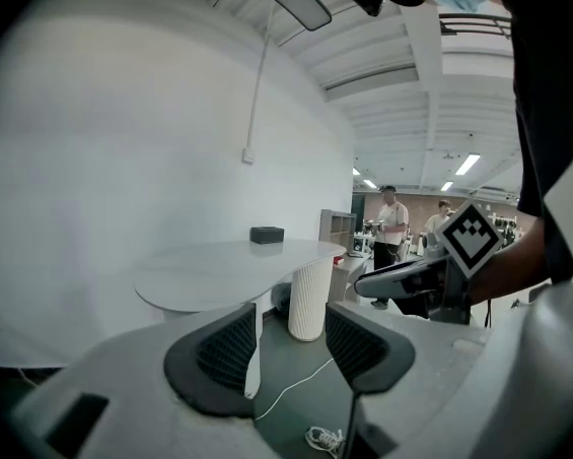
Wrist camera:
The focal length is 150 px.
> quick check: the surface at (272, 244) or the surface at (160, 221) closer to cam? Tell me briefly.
The surface at (160, 221) is closest.
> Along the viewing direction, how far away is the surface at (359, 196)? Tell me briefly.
Roughly 2641 mm from the viewpoint.
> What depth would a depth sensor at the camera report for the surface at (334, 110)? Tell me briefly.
1764 mm or so.
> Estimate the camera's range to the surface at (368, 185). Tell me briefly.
The surface at (368, 185) sits about 5296 mm away.
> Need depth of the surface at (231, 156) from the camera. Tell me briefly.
Roughly 885 mm.
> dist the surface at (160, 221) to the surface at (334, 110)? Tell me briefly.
About 2352 mm, straight-line.
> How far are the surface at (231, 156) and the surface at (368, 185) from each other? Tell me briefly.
Approximately 5756 mm.
